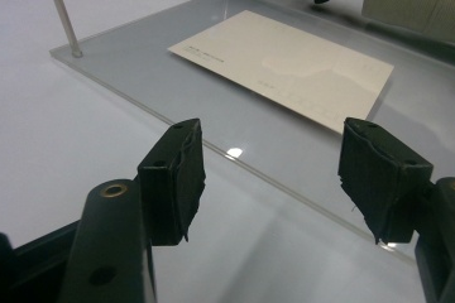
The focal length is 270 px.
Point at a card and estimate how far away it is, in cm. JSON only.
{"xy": [285, 59], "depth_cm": 27.7}
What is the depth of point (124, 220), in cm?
6.1
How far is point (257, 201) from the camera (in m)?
0.166
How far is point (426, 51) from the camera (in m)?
0.349
